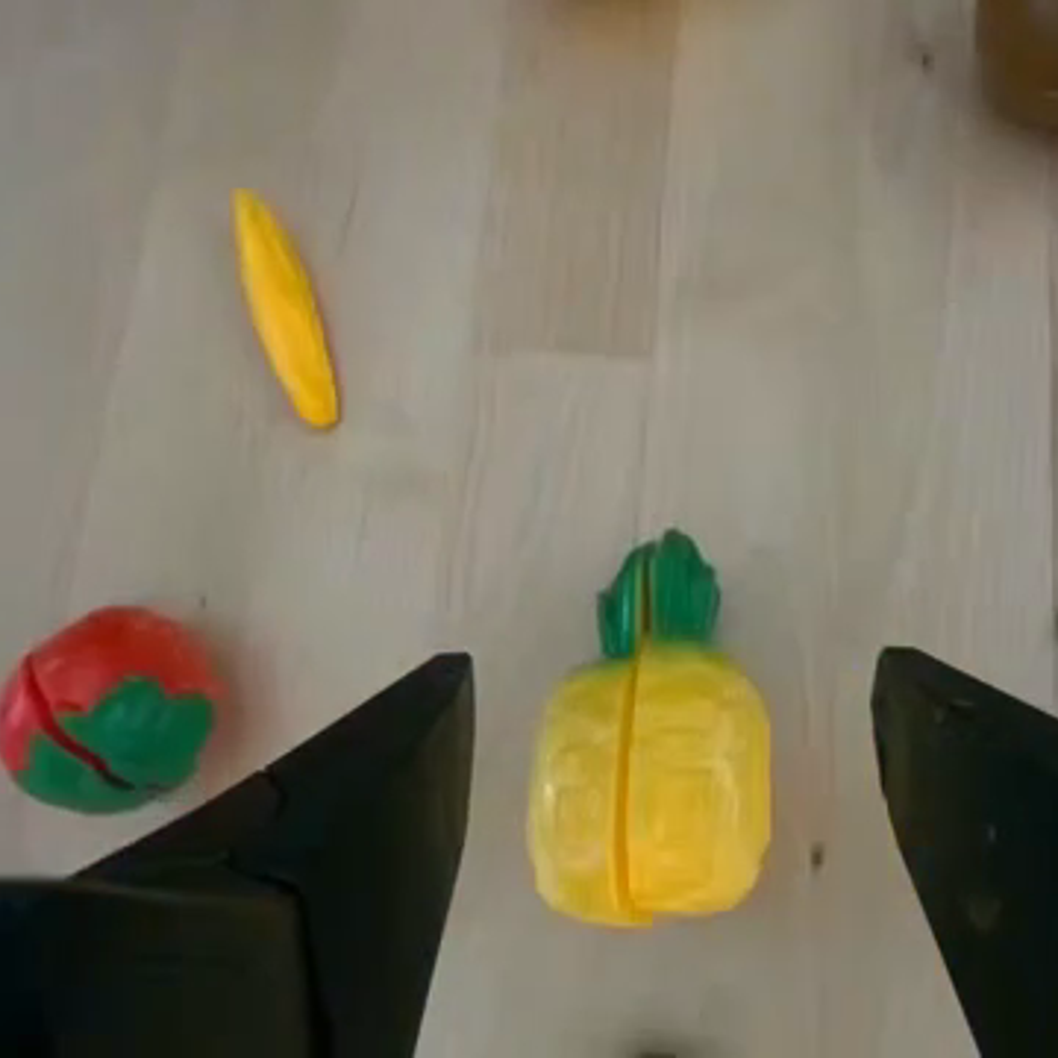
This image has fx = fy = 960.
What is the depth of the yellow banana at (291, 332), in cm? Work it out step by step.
Physical size ≈ 6.5 cm
Endpoints: (244, 189), (323, 426)
Size in pixels = √((323 − 244)² + (426 − 189)²) = 250 px
Distance = focal length × physical size / size in pixels = 960 × 6.5 / 250 = 25.0 cm
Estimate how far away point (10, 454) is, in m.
0.244
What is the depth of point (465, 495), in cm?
23.0
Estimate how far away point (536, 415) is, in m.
0.233
